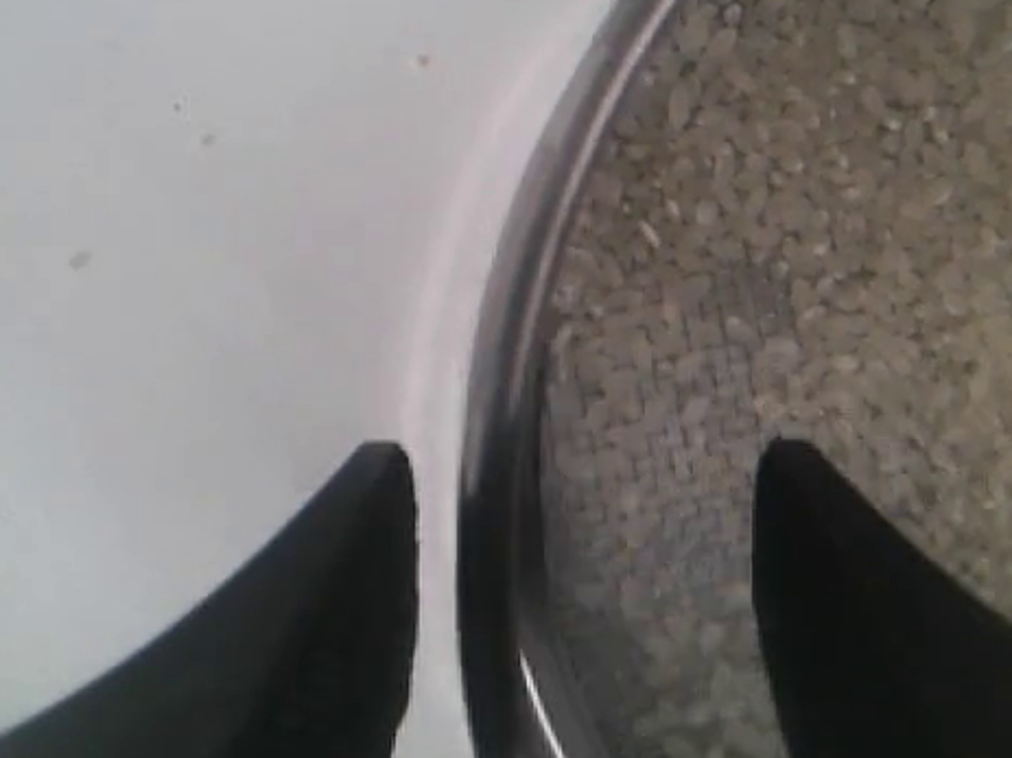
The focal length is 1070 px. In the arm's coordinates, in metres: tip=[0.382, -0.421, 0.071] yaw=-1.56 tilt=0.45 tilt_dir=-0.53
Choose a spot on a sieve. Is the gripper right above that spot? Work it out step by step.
Sieve: pixel (543, 752)
Going straight down, the gripper lands at: (538, 472)
Error right in the image ≈ 0.001 m
Error up in the image ≈ -0.036 m
Image right, in the arm's axes = (cos(yaw), sin(yaw)) = (cos(-1.56), sin(-1.56)) = (0.011, -1.000)
Image up, in the arm's axes = (-sin(yaw), cos(yaw)) = (1.000, 0.011)
Move = error right * image right + error up * image up = 0.001 * (0.011, -1.000) + (-0.036) * (1.000, 0.011) = (-0.036, -0.001) m
New position = tip + move = (0.382, -0.421) + (-0.036, -0.001) = (0.346, -0.422) m
Distance to move = sqrt((-0.036)^2 + (-0.001)^2) = 0.036 m
Lined up (within 0.02 m)? 0.036 >= 0.02, so no
